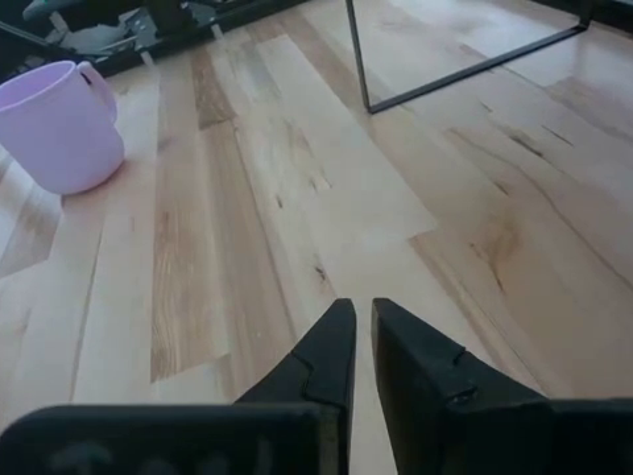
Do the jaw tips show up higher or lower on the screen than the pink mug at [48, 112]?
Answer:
lower
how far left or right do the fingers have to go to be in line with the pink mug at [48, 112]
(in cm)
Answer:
22.4 left
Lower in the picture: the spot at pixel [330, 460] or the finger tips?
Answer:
the spot at pixel [330, 460]
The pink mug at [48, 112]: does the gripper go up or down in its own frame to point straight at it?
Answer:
up
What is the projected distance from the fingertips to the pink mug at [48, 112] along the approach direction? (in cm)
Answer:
24.8
